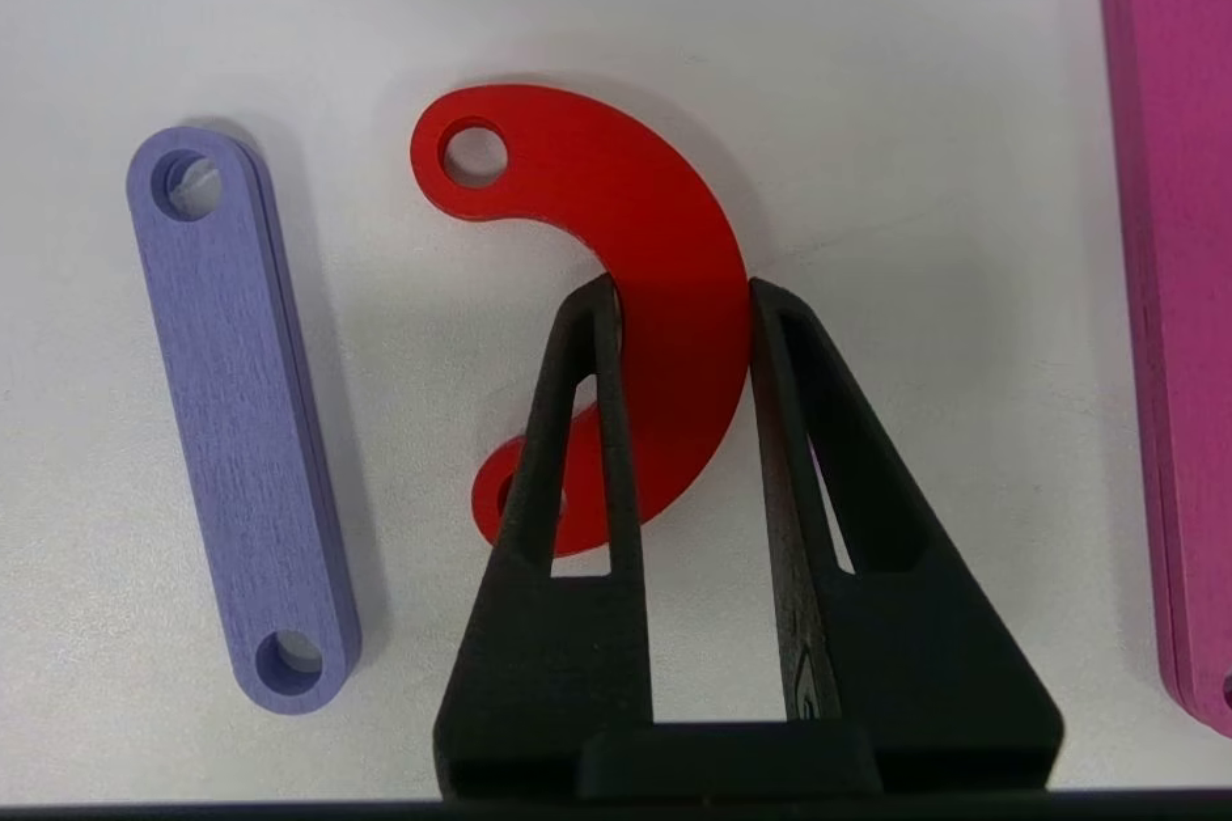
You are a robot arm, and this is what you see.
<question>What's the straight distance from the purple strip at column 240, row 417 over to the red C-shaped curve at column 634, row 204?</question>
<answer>65mm</answer>
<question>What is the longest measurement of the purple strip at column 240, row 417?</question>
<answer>88mm</answer>
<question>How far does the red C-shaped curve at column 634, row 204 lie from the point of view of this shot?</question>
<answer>115mm</answer>
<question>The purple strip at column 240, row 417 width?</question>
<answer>20mm</answer>
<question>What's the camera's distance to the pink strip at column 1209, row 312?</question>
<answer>119mm</answer>
